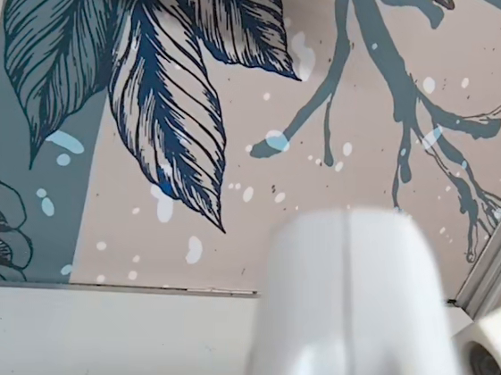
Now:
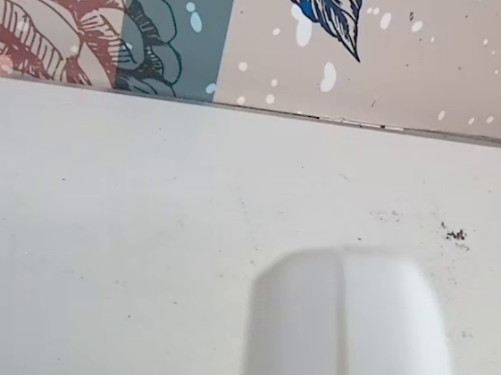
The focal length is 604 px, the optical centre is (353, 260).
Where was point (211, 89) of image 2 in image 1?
[66, 270]
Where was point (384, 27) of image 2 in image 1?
[247, 200]
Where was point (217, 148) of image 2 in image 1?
[67, 333]
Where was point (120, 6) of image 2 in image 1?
out of view
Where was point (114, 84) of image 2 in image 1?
out of view
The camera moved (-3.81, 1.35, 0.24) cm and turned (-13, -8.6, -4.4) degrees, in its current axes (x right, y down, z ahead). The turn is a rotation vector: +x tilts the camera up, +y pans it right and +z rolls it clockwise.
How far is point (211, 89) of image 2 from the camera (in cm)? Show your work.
Match in image 1: (66, 270)
Lens distortion: small, but non-square pixels can throw off triangulation
Depth ≈ 55.9 cm
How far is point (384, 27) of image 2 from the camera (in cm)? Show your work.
Match in image 1: (247, 200)
Lens distortion: small, but non-square pixels can throw off triangulation
Depth ≈ 59.8 cm
